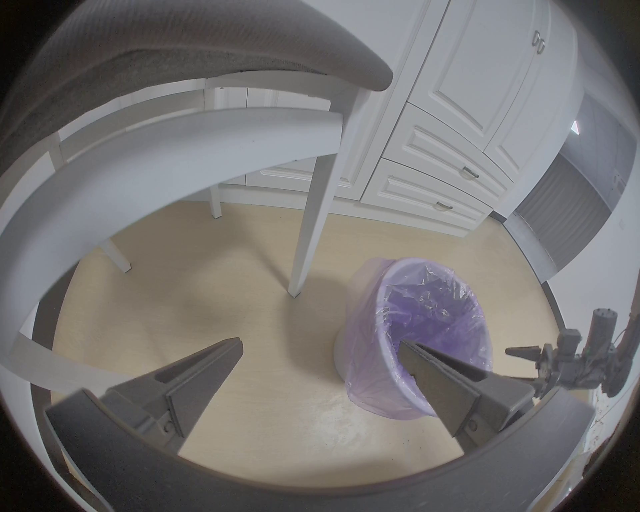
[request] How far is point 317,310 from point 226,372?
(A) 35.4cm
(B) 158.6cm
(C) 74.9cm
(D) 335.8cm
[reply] A
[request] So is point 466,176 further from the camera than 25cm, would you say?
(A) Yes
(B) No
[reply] A
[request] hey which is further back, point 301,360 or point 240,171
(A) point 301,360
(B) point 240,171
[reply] A
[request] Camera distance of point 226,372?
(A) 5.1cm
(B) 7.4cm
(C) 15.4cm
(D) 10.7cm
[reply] B
